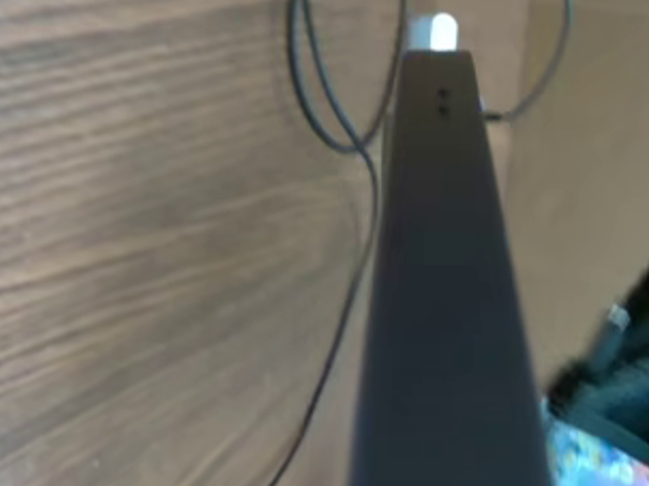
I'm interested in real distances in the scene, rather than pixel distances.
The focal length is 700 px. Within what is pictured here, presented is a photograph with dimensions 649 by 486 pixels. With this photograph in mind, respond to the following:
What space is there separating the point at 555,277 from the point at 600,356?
31.53 inches

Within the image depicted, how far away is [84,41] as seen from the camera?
0.33 meters

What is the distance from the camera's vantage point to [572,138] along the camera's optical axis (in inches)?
37.62

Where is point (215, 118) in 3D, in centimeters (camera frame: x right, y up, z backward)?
(-6.0, 7.0, -41.4)

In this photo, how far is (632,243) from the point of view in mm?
942

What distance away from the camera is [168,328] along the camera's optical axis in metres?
0.41

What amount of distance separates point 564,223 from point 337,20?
0.60 m

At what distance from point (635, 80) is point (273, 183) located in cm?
64.0

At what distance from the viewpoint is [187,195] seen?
1.326 ft

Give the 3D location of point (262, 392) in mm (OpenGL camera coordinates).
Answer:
(-43, -109, -516)

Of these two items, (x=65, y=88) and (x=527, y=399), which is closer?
(x=527, y=399)

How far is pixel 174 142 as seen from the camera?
0.39 m

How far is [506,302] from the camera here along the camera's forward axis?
0.07 m

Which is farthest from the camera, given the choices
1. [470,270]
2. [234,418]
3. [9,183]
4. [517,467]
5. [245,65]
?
[234,418]

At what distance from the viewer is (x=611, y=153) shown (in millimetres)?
931

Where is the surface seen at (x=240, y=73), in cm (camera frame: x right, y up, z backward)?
(-4.7, 9.9, -42.6)

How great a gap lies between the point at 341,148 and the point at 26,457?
0.31 meters

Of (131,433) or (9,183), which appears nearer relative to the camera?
(9,183)

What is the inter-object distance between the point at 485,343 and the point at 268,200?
0.41 metres

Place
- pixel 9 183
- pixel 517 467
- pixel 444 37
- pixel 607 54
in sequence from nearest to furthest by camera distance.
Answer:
pixel 517 467
pixel 9 183
pixel 444 37
pixel 607 54

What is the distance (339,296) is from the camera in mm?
596

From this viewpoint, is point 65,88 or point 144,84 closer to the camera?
point 65,88

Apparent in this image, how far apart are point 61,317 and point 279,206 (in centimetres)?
18.1
